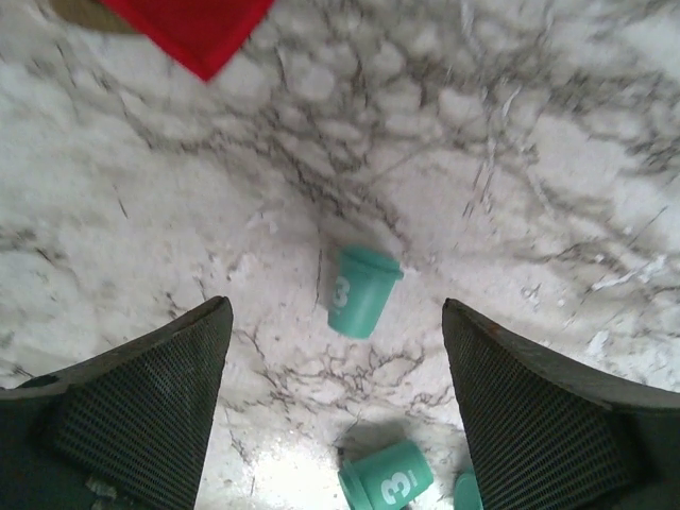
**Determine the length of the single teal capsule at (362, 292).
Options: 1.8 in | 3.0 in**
1.8 in

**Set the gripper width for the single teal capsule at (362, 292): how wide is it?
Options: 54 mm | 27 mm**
27 mm

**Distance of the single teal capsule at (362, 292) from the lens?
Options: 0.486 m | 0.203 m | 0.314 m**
0.203 m

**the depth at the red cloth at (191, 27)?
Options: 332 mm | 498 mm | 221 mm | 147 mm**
221 mm

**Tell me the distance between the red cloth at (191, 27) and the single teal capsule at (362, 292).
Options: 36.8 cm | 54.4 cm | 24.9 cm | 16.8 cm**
16.8 cm

